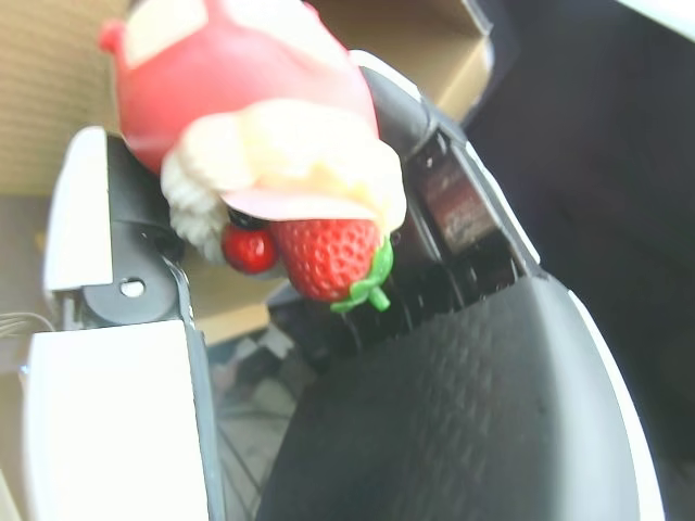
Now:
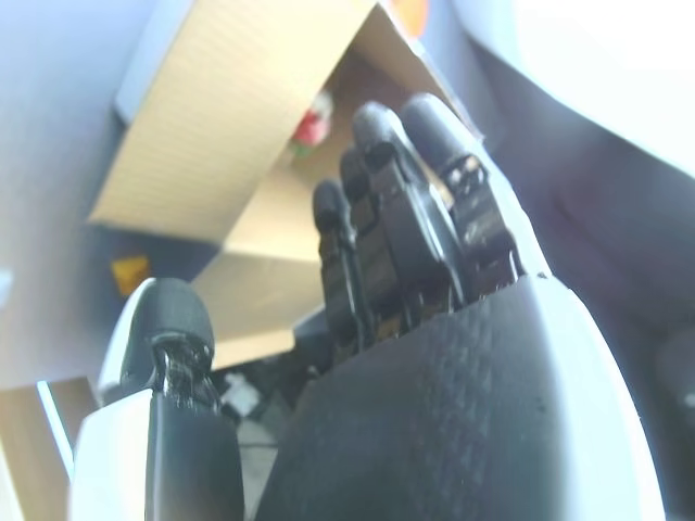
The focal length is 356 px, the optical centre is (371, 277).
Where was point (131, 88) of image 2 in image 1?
out of view
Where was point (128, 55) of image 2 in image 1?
out of view
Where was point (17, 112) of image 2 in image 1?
out of view
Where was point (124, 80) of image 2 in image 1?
out of view
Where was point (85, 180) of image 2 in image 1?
out of view
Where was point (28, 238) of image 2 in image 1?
out of view
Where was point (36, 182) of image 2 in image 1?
out of view
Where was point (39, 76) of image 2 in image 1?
out of view
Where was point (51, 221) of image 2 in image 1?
out of view
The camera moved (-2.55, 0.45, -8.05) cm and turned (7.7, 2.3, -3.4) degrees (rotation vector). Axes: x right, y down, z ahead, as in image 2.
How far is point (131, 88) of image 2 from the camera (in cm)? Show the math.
Same point in image 1: out of view, so can't triangulate
Depth by eye ~ 24.0 cm
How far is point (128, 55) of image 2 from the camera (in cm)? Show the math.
Same point in image 1: out of view, so can't triangulate
Depth by eye ~ 24.2 cm
